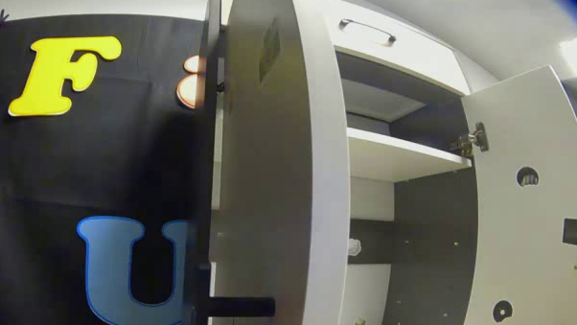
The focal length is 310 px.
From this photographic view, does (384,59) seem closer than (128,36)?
Yes

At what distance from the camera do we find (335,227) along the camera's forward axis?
0.103 meters

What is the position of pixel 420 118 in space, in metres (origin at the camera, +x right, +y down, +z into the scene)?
(0.336, -0.139, 0.721)

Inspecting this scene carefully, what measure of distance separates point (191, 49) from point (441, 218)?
2.713 feet

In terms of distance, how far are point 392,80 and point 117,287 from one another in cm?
78.8

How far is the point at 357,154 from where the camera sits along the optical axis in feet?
1.848

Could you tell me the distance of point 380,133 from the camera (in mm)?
837

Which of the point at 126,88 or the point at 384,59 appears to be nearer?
the point at 384,59

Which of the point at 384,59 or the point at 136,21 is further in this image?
the point at 136,21

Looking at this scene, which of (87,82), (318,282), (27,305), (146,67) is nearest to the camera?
(318,282)

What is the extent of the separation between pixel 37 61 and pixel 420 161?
991mm

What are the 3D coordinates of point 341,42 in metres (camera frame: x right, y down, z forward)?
(0.103, -0.229, 0.482)

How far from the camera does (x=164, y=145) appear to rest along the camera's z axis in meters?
0.714

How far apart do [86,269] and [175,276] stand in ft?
0.716

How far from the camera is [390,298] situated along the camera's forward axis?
0.717 metres

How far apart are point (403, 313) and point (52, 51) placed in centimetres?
124.4

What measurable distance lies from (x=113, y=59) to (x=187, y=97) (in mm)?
255

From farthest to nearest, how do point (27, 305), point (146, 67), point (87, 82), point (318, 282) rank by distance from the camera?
point (146, 67), point (87, 82), point (27, 305), point (318, 282)

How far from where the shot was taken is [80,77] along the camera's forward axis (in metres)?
0.670

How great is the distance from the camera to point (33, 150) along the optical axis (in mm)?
560

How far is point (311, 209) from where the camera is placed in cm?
10.1

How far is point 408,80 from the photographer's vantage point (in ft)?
1.849

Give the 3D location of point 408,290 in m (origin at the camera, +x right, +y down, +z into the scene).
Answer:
(0.318, 0.323, 0.659)
